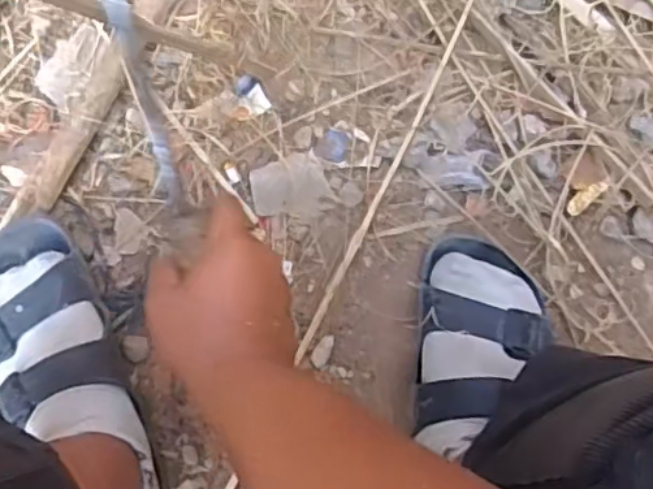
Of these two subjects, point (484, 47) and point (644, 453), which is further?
point (484, 47)

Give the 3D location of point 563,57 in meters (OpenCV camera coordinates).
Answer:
(0.206, -0.162, 0.622)

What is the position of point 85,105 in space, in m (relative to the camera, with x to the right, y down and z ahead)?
(-0.202, -0.117, 0.606)

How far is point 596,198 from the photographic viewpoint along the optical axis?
2.096 ft

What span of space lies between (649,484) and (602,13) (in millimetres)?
468

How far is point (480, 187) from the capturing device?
2.082 ft

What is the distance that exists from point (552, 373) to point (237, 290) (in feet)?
0.692

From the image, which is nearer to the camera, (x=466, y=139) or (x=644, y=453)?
(x=644, y=453)

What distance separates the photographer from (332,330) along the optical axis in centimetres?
64.5

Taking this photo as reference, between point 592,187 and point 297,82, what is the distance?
27.5 cm

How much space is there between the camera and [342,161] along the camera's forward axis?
63.5 cm

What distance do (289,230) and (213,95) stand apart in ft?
0.441

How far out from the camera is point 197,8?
23.79 inches

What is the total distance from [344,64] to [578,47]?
0.666 feet

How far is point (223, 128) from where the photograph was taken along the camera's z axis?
2.064ft

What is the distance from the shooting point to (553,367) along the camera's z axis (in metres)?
0.492

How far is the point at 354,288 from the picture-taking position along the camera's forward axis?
0.645 metres

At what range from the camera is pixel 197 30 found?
0.606 m

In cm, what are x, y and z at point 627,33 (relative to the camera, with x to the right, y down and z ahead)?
(25.6, -18.0, 60.8)

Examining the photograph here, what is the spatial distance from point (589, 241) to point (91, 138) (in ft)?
1.436
